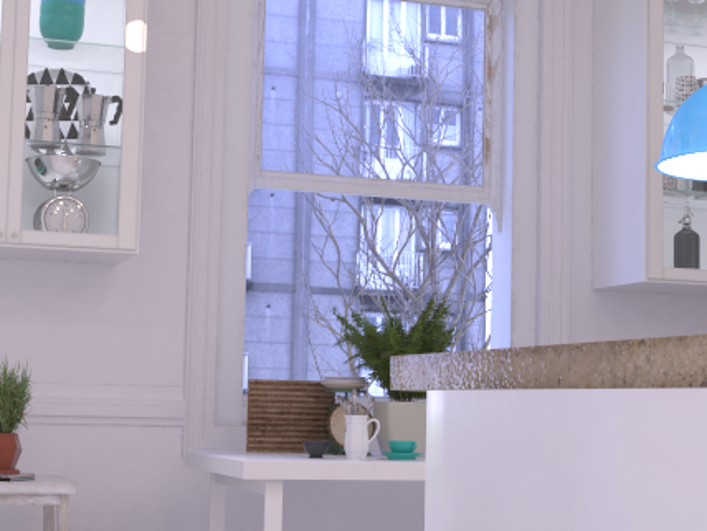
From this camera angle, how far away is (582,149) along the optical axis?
5.57 metres

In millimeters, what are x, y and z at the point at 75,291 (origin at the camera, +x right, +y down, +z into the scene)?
(-935, 89, 4903)

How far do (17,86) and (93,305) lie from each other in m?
0.82

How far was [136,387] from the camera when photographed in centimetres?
494

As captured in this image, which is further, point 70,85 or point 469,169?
point 469,169

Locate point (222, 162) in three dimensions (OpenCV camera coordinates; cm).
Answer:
(-46, -36, 514)

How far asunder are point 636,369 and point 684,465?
116 mm

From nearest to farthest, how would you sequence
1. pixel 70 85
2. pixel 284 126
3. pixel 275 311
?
pixel 70 85 < pixel 284 126 < pixel 275 311

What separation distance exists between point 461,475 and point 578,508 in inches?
11.4

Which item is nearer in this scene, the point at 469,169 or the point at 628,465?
the point at 628,465

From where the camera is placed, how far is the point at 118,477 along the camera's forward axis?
490 centimetres

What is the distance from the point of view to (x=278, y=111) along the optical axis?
5347mm

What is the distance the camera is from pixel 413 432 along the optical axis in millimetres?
4634

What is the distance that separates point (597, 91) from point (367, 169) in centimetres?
93

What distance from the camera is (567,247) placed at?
550cm

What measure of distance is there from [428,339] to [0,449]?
1371 mm

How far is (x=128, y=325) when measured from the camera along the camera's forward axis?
195 inches

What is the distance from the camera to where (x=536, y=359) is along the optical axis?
1.54 metres

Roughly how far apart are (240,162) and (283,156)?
0.74ft

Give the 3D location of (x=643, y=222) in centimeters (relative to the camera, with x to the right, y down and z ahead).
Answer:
(102, -15, 520)

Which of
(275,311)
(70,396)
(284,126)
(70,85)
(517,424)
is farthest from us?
(275,311)

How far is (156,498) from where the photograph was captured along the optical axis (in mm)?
4932
